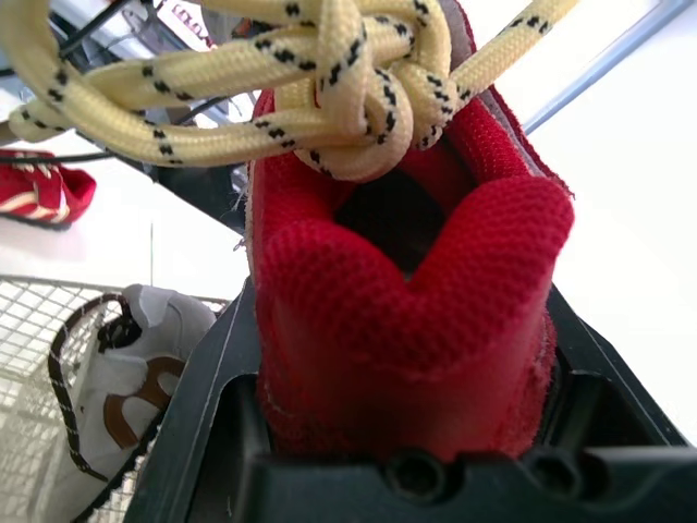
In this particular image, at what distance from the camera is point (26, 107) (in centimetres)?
6.0

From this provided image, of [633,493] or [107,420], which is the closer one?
[633,493]

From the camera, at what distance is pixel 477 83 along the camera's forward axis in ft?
0.201

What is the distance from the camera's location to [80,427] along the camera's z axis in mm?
252

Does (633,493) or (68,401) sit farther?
(68,401)

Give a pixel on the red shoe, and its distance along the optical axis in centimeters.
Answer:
[408, 317], 5.6 centimeters

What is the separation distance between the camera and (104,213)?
22.63 inches

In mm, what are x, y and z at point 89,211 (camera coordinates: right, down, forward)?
(-331, -62, 554)

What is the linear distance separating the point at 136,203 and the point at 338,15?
674mm

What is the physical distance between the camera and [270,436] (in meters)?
0.062

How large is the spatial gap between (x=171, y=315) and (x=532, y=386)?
0.252 meters

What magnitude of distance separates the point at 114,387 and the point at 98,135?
24.3cm

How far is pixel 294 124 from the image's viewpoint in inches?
2.25

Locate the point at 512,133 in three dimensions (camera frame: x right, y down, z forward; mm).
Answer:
(27, -21, 69)

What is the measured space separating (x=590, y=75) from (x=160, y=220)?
0.985m

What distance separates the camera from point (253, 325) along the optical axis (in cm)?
7.3

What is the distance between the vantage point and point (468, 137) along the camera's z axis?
66 mm
